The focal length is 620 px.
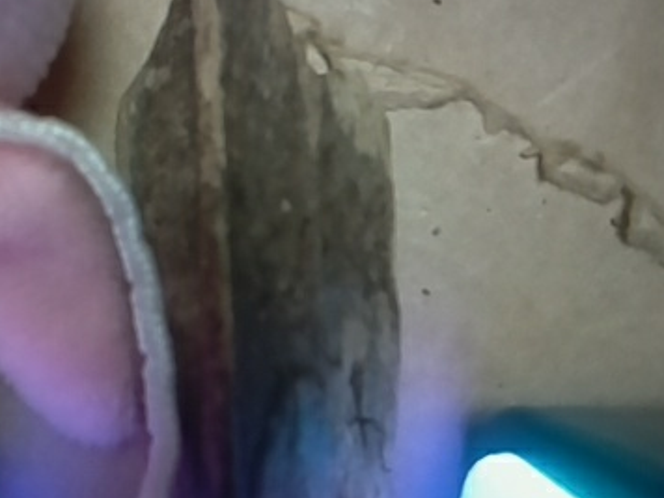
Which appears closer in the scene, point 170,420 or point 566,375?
point 170,420

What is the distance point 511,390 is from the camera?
66 millimetres

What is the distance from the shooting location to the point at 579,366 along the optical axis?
67 mm

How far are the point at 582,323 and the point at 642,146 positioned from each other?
0.02m

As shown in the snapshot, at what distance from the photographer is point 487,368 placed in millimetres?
65

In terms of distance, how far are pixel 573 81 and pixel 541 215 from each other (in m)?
0.01

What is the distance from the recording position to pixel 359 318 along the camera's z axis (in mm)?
56

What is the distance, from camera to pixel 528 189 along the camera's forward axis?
67 mm

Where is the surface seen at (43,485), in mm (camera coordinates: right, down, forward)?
(-28, 24, 56)

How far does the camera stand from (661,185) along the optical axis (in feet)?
0.23

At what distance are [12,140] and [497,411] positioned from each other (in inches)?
2.06

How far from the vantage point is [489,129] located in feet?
0.22

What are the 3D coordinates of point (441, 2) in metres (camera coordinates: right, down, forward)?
(0.011, -0.025, 0.065)

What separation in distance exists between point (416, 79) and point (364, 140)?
1.0 centimetres

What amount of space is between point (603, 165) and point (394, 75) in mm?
24

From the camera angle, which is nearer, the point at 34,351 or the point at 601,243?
the point at 34,351

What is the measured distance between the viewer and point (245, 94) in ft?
0.16

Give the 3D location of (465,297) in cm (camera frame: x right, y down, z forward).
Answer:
(1.3, 0.5, 6.5)

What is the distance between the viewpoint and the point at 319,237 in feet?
0.17

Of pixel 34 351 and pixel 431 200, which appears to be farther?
pixel 431 200

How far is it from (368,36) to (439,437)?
41mm
